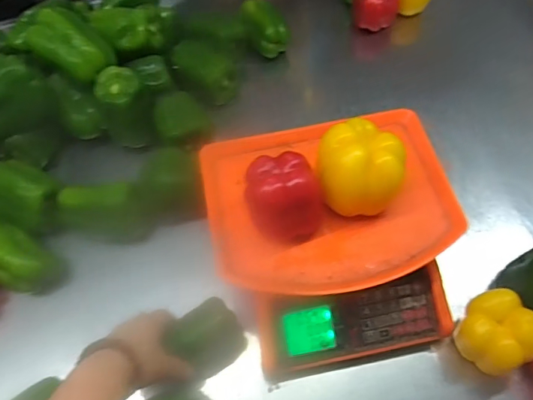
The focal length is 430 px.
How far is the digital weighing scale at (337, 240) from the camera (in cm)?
54.0
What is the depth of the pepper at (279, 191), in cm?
47.2
